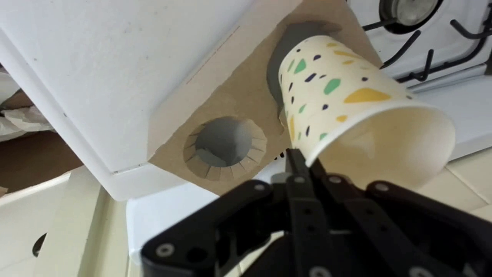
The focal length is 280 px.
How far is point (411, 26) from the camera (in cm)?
38.9
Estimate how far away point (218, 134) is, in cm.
32.7
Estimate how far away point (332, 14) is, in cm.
22.1
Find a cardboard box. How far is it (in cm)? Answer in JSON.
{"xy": [250, 96], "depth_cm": 24.9}
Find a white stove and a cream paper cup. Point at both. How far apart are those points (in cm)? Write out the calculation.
White stove: at (449, 52), depth ≈ 42.4 cm
Cream paper cup: at (334, 96), depth ≈ 15.7 cm
Difference across the image ≈ 27.7 cm
Depth difference = 42.4 − 15.7 = 26.7 cm
Distance = √(difference across the image² + depth difference²) = √(27.7² + 26.7²) = 38.5 cm
